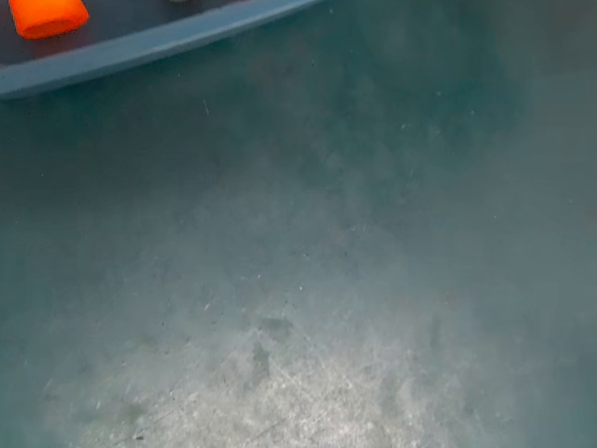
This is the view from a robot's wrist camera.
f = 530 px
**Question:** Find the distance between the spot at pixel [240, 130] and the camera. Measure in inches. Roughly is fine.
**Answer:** 11

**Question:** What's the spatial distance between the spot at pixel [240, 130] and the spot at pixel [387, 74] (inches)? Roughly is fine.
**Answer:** 4

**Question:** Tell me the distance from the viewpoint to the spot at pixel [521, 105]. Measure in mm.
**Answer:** 326

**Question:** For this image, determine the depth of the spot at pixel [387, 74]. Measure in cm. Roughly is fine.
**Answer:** 30

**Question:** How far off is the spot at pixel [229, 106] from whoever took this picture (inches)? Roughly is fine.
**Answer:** 11

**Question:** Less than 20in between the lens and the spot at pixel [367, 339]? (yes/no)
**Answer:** yes

